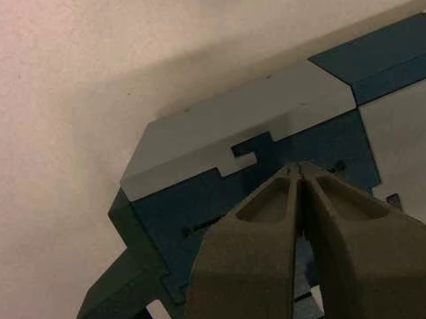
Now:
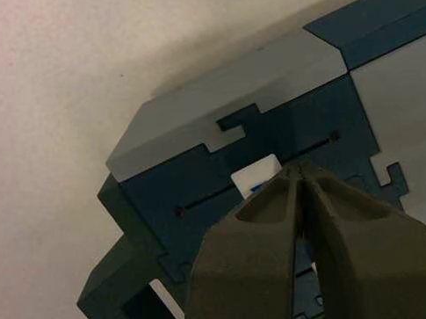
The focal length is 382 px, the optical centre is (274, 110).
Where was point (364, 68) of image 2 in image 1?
[372, 105]
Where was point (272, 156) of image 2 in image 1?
hidden
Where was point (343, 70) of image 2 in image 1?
[353, 105]
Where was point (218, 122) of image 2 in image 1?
[232, 148]
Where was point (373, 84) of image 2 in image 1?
[379, 120]
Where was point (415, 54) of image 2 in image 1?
[418, 94]
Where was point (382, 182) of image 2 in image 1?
hidden
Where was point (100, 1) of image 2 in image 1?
[114, 21]
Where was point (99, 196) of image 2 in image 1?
[110, 215]
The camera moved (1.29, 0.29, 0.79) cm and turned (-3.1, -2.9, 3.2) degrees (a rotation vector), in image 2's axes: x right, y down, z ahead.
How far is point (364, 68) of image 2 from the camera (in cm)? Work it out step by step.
In image 1: (372, 105)
Lens distortion: small
With the camera's turn undone = (372, 105) rotated by (3.1, 2.9, -3.2) degrees = (392, 78)
Shift in x = 392 - 364 = 28 px
Pixels from centre = 392 - 274 = 118 px
Depth = (focal length * move right - pixels from centre * move ahead) / shift = (382 * 1.29 - 118 * 0.79) / 28 = (492.78 - 93.22) / 28 = 399.56 / 28 = 14.3 cm
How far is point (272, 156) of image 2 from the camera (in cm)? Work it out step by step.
In image 1: hidden, so can't triangulate
Estimated depth: about 14.9 cm
